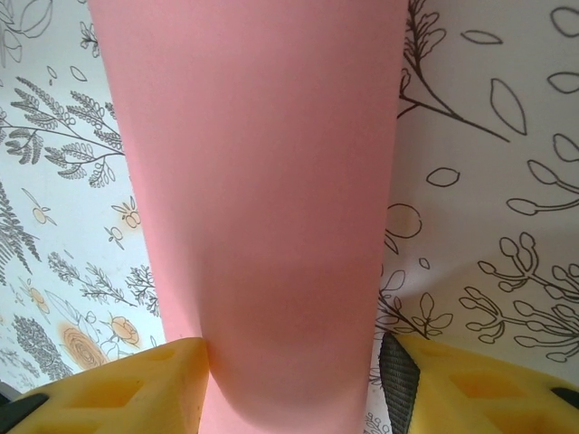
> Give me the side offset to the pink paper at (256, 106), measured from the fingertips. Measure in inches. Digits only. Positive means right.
-0.3
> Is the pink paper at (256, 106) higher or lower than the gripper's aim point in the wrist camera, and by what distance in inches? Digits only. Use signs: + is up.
+2.5
